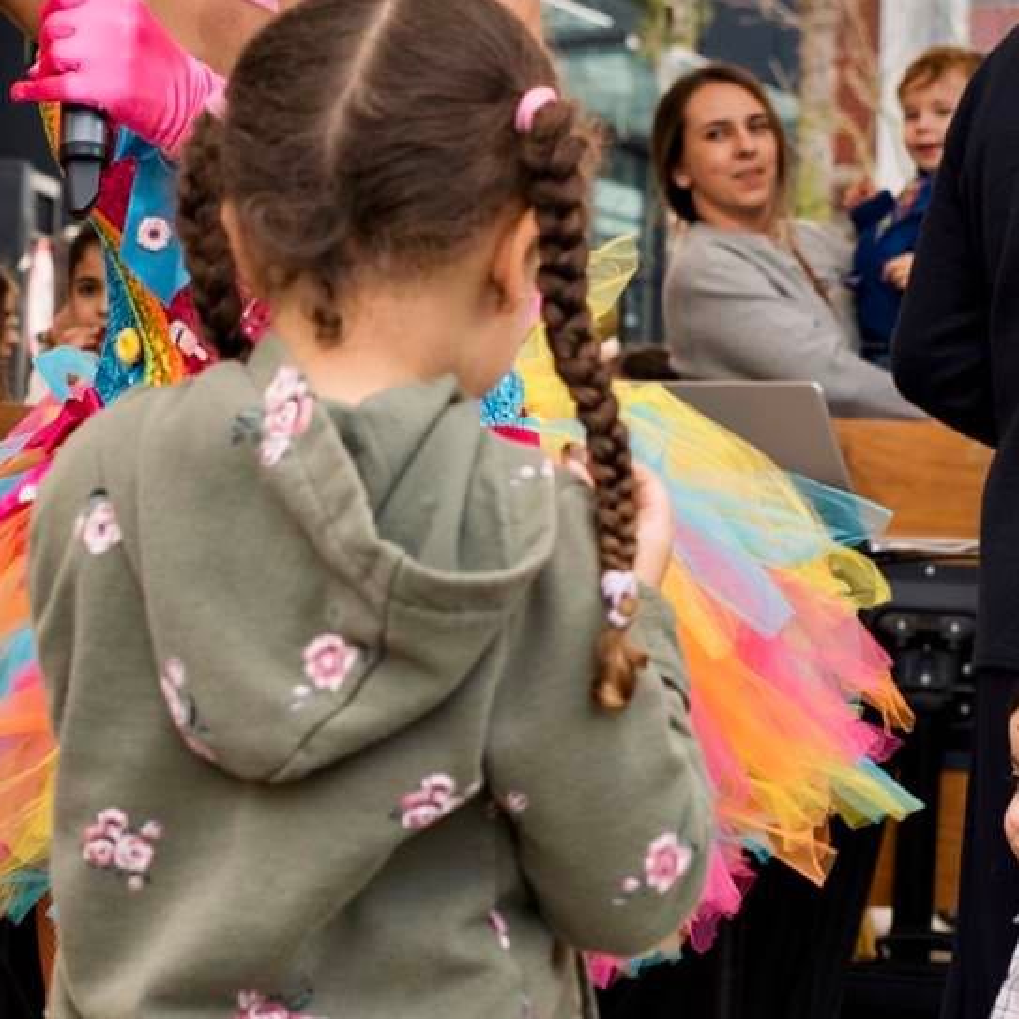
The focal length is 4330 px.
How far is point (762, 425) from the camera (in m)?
6.133
